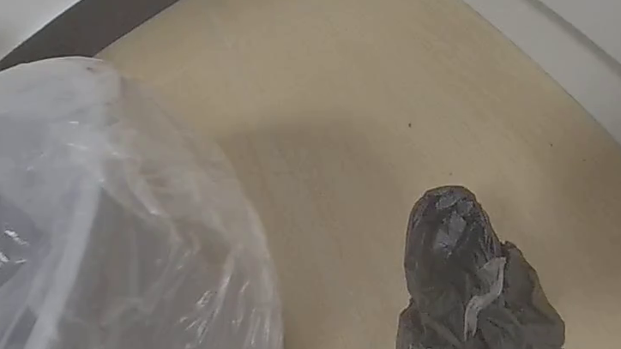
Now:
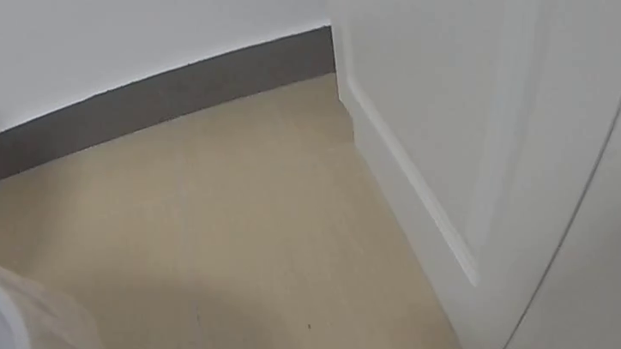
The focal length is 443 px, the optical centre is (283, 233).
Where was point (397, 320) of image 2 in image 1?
[507, 97]
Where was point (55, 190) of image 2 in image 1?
hidden
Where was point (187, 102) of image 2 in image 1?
out of view
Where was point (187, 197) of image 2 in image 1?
[234, 47]
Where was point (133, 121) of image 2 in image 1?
[156, 0]
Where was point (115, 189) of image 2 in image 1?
[153, 65]
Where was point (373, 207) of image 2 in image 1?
[443, 3]
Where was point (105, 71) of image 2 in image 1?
out of view
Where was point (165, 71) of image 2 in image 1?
out of view
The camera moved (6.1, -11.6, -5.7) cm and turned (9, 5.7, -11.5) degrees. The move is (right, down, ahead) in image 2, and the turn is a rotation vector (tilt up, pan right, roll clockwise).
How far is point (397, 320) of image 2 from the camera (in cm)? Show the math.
In image 1: (507, 97)
Lens distortion: too large to triangulate
Depth ≈ 46.1 cm
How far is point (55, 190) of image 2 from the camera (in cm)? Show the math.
In image 1: hidden, so can't triangulate
Depth ≈ 70.7 cm
